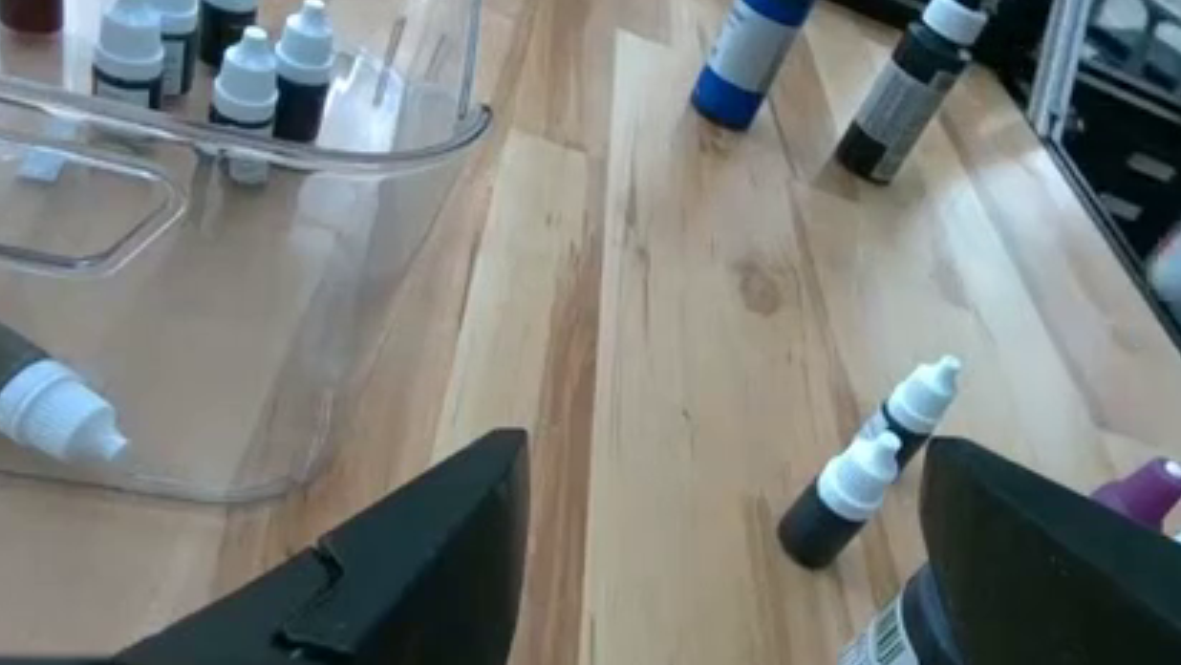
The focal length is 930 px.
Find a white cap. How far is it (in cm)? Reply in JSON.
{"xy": [53, 414], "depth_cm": 19.1}
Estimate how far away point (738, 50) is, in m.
0.446
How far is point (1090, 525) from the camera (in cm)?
8.0
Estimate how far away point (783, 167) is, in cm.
46.2
